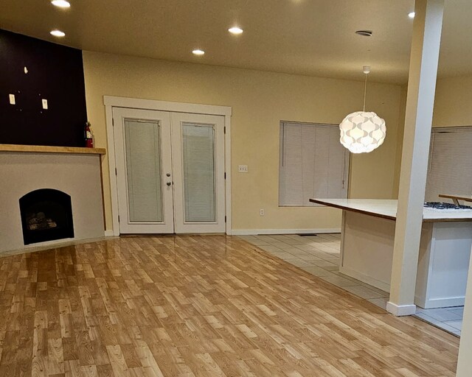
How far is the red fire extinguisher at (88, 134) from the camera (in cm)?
471.9
